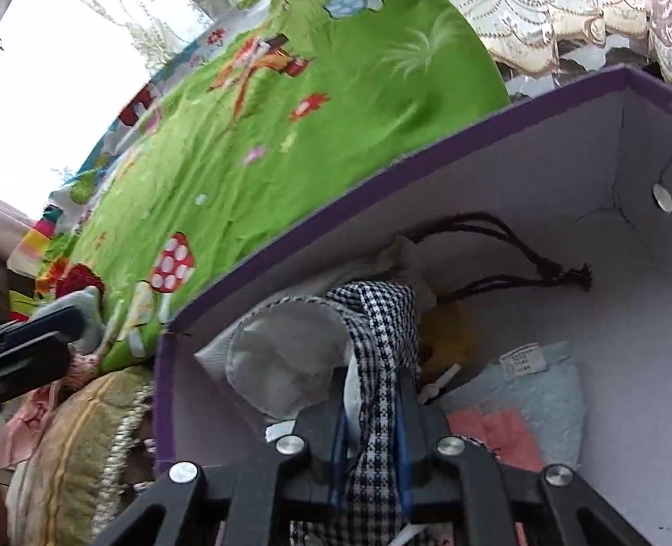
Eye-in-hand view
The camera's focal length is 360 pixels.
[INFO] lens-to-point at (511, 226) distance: 0.187 meters
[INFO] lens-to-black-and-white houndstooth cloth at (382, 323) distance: 0.115 meters
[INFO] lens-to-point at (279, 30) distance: 0.346 meters
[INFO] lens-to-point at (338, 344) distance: 0.116 meters
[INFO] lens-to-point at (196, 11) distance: 0.527 meters
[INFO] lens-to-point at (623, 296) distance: 0.160 meters
